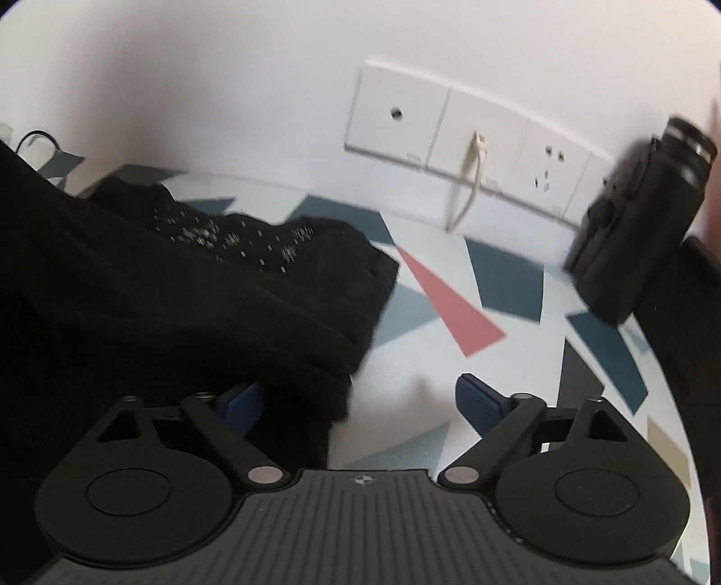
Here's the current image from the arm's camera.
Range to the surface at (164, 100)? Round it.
0.28 meters.
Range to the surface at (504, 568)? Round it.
0.03 meters.
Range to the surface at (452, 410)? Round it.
0.19 meters.
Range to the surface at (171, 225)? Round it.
0.24 meters.
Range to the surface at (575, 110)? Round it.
0.25 meters.
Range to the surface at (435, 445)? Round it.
0.17 meters.
